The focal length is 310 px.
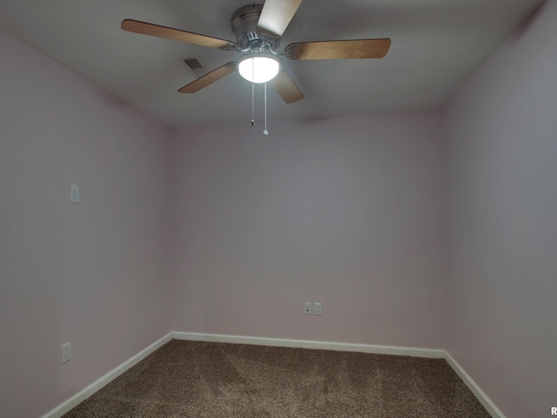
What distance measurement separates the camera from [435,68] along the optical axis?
2.05 metres

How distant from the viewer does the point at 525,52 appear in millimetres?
1590

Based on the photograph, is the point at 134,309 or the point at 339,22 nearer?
the point at 339,22

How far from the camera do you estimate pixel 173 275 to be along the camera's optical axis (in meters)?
3.23

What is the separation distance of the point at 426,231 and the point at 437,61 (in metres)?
1.44

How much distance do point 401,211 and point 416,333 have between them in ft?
3.61

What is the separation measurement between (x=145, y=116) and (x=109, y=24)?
4.39 feet

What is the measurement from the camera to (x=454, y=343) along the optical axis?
255cm

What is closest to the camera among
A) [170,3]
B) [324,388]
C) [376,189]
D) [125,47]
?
[170,3]

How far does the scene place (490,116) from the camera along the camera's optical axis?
6.35 feet

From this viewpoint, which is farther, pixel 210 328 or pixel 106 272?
pixel 210 328

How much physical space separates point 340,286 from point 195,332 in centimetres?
157

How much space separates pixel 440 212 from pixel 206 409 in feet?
7.97

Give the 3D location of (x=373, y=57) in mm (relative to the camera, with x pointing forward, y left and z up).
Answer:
(1473, -450, 722)

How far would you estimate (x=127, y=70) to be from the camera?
2000 millimetres

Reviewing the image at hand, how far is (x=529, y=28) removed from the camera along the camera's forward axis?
5.08 ft

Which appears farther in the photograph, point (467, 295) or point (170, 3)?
point (467, 295)

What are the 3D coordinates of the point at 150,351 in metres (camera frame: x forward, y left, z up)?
(2.82, 1.20, -1.33)

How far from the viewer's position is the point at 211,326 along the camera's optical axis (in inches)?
124

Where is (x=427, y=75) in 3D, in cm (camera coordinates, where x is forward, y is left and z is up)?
(215, -103, 92)

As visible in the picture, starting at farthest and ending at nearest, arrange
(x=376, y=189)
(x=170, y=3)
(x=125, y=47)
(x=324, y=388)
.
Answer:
(x=376, y=189) → (x=324, y=388) → (x=125, y=47) → (x=170, y=3)

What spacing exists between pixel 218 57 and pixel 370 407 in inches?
95.6

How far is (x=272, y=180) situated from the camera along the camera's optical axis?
120 inches
